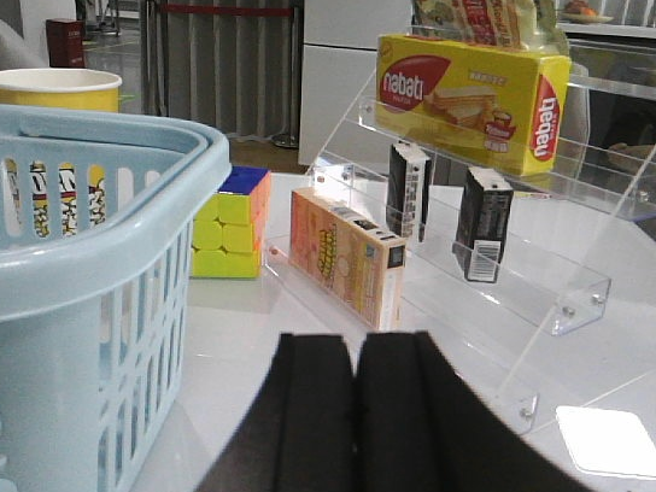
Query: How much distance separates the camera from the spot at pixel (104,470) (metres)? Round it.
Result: 0.30 metres.
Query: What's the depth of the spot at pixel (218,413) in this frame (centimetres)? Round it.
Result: Depth: 41 centimetres.
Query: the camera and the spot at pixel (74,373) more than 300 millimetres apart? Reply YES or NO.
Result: NO.
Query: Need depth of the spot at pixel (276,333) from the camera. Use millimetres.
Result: The spot at pixel (276,333) sits about 506 millimetres away.
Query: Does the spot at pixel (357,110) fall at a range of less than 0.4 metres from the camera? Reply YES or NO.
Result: NO.
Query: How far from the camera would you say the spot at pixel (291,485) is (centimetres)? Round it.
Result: It's 8 centimetres away.
